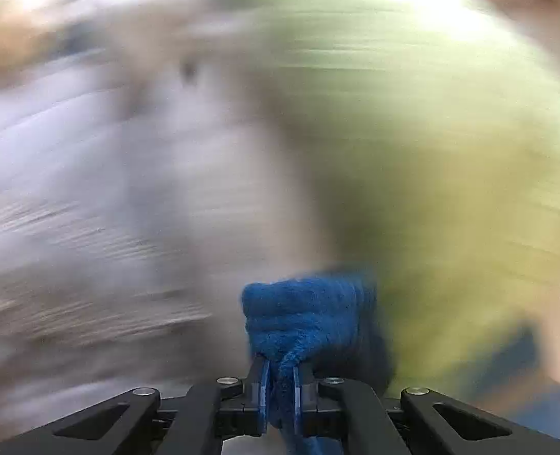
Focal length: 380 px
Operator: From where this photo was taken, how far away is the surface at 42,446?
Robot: Approximately 5.7 cm.
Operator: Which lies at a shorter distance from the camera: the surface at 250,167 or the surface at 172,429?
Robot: The surface at 172,429.
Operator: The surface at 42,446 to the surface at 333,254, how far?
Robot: Approximately 23.6 cm.
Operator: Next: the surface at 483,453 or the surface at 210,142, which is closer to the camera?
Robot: The surface at 483,453.
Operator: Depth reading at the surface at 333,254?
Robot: Approximately 27.5 cm.
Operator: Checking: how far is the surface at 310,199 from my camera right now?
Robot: Approximately 28.3 cm.
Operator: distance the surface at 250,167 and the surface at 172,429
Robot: Approximately 24.5 cm.
